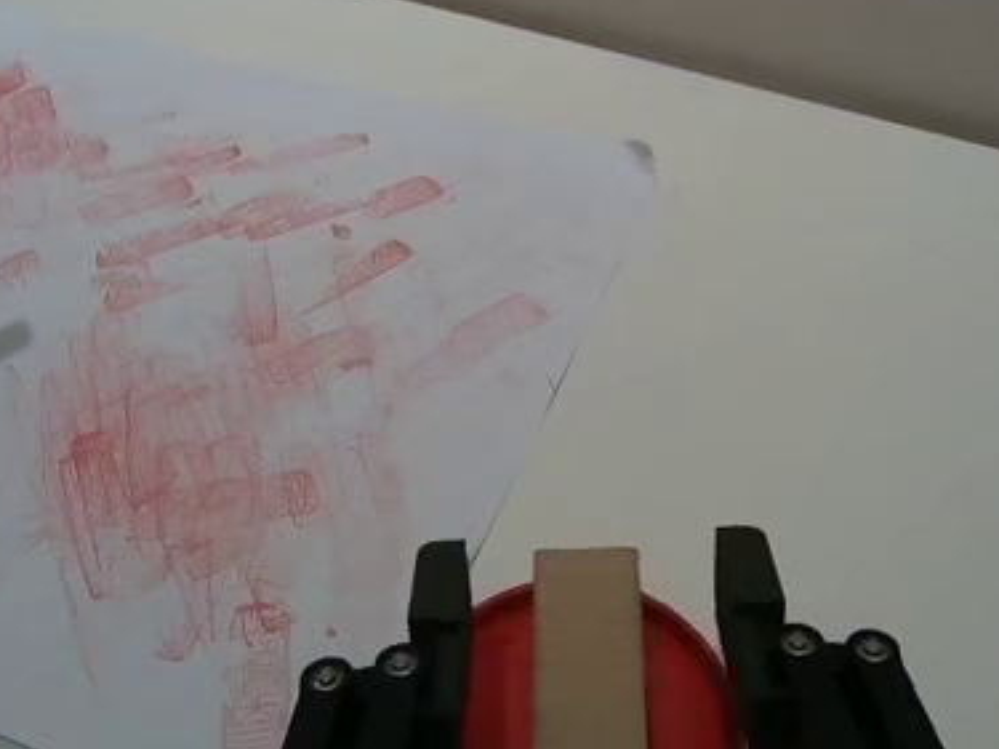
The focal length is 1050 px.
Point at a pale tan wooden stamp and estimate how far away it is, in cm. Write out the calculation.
Position in the image: (587, 667)
Edge pixels: (536, 670), (643, 670)
Apparent size = 643 - 536 = 107 px
True size ~ 1.6 cm
Distance = focal length * true size / apparent size = 1050 * 1.6 / 107 = 15.7 cm
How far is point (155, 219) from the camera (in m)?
0.296
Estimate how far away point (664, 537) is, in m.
0.232
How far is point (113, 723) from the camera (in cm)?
21.0
